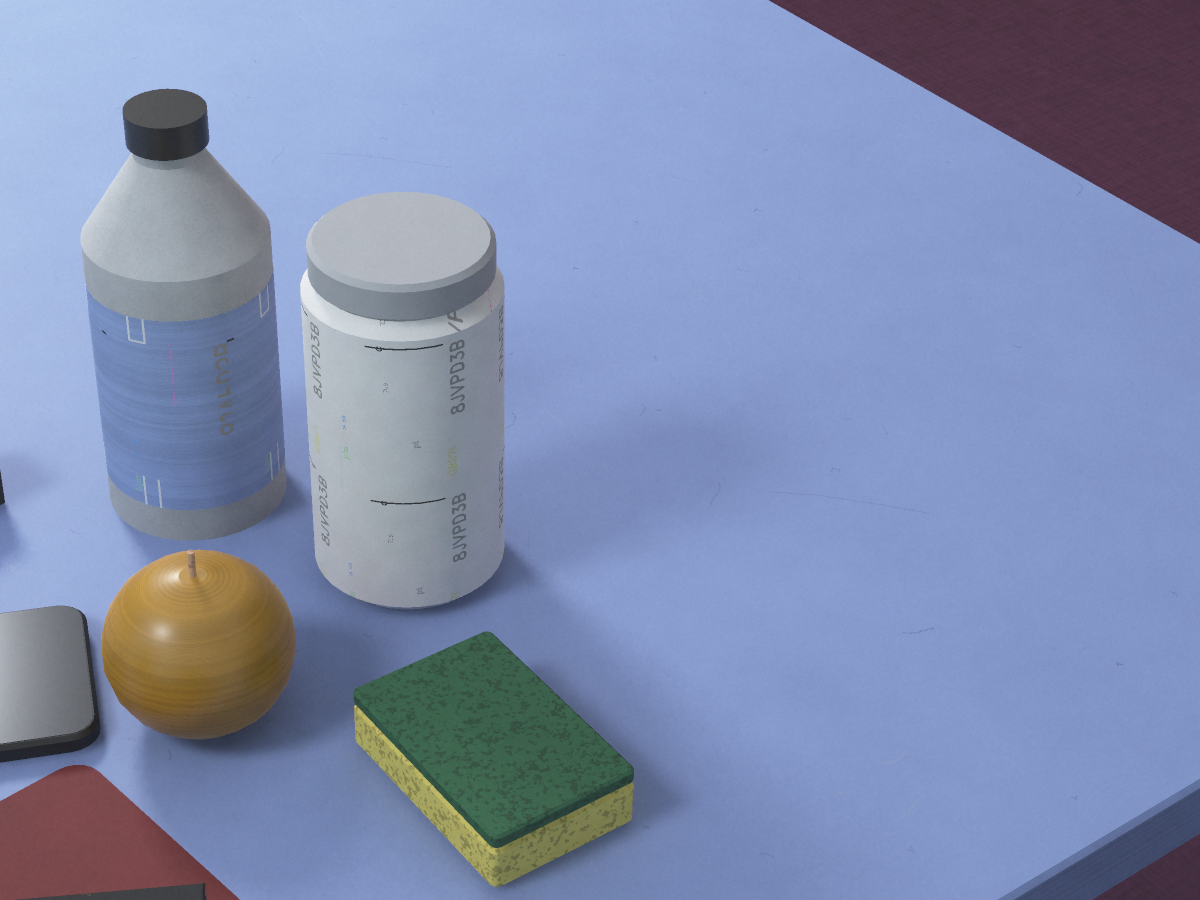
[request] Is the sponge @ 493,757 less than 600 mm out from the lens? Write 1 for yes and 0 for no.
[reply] 0
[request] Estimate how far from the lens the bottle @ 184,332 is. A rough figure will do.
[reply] 903 mm.
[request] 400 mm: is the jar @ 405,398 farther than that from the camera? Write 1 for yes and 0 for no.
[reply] 1
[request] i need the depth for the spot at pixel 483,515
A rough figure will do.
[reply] 913 mm.
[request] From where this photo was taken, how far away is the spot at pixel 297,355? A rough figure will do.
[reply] 1064 mm.
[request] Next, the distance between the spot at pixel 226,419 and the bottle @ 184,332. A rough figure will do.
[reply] 44 mm.
